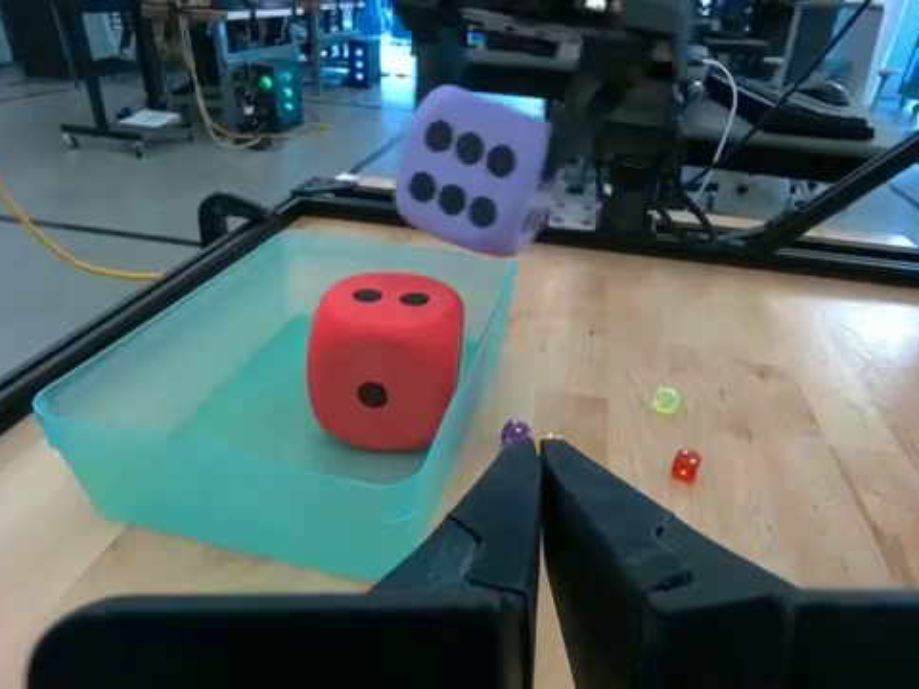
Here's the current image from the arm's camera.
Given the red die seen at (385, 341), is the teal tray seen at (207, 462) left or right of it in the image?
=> Left.
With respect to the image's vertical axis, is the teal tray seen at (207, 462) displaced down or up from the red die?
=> Down.
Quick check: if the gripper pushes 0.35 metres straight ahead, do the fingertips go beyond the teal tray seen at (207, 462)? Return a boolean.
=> True
